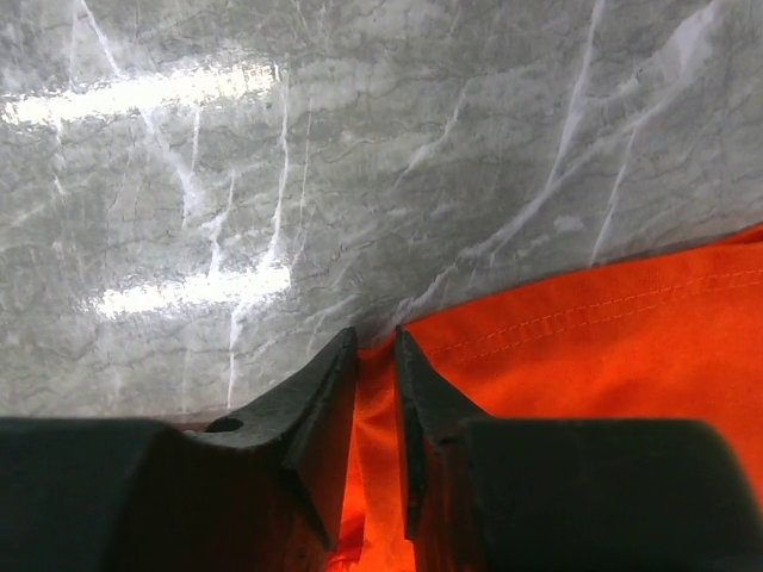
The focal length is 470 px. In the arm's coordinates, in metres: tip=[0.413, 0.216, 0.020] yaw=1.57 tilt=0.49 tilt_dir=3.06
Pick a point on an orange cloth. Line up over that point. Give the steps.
Orange cloth: pixel (658, 336)
Where the gripper would land: (374, 334)
Error right in the picture: about 0.094 m
Error up in the picture: about -0.002 m
Picture right, in the arm's axes = (cos(yaw), sin(yaw)) = (cos(1.57), sin(1.57)) = (0.001, 1.000)
Picture up, in the arm's axes = (-sin(yaw), cos(yaw)) = (-1.000, 0.001)
Move = error right * picture right + error up * picture up = 0.094 * (0.001, 1.000) + (-0.002) * (-1.000, 0.001) = (0.002, 0.094) m
Goal = tip + move = (0.413, 0.216) + (0.002, 0.094) = (0.415, 0.310) m
Length of the move = sqrt(0.002^2 + 0.094^2) = 0.094 m
Lined up before the move (within 0.02 m)? 0.094 >= 0.02, so no
